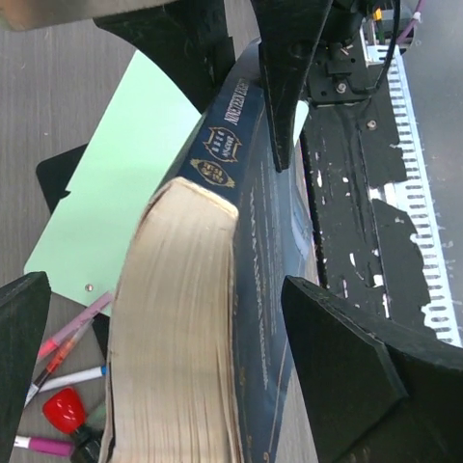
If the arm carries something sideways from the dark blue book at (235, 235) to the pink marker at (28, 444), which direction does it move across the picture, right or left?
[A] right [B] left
[B] left

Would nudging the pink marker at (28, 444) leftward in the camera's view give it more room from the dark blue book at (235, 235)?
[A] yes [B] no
[A] yes

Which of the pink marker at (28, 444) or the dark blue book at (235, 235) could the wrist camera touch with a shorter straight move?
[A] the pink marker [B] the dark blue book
[B] the dark blue book

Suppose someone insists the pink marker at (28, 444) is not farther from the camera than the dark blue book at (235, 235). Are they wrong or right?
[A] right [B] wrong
[B] wrong

